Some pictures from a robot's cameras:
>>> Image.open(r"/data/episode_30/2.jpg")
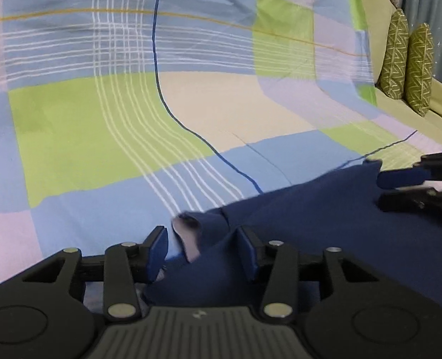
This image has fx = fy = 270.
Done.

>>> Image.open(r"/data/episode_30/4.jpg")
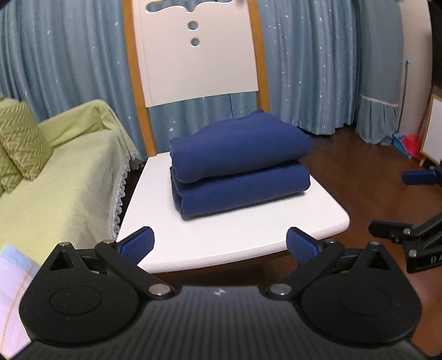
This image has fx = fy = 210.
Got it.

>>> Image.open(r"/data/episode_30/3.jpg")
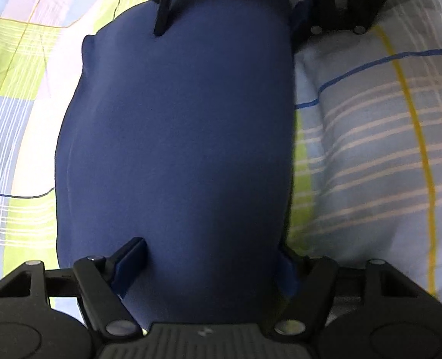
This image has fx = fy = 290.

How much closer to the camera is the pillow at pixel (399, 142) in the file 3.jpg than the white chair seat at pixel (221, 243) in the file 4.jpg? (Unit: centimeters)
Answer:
20.8 cm
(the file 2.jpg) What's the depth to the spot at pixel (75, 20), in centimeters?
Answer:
approximately 19.6 cm
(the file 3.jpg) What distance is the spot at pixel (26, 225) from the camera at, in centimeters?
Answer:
approximately 34.0 cm
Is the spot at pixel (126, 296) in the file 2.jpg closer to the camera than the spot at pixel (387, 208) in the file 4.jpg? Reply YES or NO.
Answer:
YES
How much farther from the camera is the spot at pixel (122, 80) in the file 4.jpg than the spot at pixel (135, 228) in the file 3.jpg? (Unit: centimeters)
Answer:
95.2 cm
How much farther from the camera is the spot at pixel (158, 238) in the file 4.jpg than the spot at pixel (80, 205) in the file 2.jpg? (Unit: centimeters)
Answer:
17.0 cm
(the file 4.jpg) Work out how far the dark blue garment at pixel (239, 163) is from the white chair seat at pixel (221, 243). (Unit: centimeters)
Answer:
approximately 13.0 cm
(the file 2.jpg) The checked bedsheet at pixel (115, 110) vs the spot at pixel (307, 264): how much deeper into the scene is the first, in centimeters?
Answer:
approximately 16.2 cm
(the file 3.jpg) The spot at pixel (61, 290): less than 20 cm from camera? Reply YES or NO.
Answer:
YES
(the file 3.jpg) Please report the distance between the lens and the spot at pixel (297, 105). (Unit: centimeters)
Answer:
approximately 14.5 cm
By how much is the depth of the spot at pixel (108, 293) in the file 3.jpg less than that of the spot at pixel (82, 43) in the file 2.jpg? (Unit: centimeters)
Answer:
13.9 cm
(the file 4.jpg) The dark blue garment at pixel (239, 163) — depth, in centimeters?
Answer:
approximately 32.4 cm
